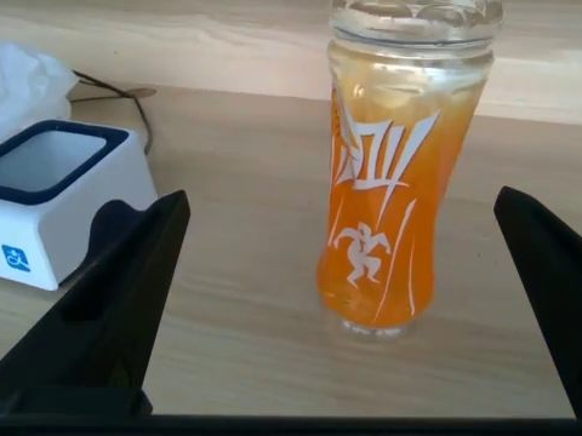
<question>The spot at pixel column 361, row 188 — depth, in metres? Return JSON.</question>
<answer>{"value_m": 0.170}</answer>
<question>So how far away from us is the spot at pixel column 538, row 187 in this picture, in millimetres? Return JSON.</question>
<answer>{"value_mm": 353}</answer>
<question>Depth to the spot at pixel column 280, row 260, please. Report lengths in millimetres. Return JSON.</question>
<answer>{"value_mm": 284}</answer>
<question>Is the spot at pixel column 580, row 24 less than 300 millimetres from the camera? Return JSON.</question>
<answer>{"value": false}</answer>
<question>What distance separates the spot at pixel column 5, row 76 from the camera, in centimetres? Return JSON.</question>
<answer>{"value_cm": 45.9}</answer>
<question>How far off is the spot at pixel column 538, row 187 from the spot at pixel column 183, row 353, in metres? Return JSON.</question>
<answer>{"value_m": 0.333}</answer>
